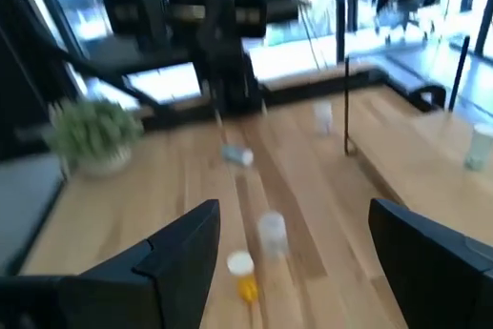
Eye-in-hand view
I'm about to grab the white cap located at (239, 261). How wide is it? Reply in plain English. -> The width across the white cap located at (239, 261) works out to 1.0 inches.
